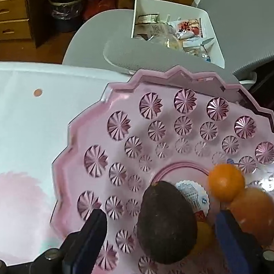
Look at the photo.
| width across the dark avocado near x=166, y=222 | 6.0 centimetres. |
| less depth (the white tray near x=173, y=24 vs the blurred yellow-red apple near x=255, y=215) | The blurred yellow-red apple. |
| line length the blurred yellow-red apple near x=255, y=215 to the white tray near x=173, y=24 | 65.6 centimetres. |
